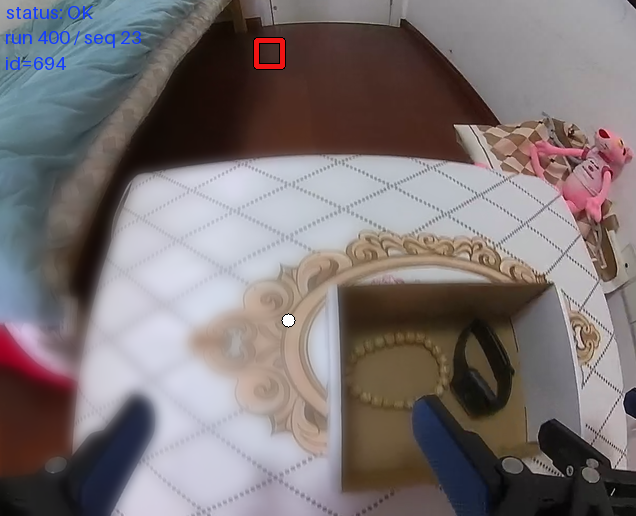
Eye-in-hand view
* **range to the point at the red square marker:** 149.0 centimeters
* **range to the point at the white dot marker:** 25.5 centimeters
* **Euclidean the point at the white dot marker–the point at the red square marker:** 172.3 centimeters
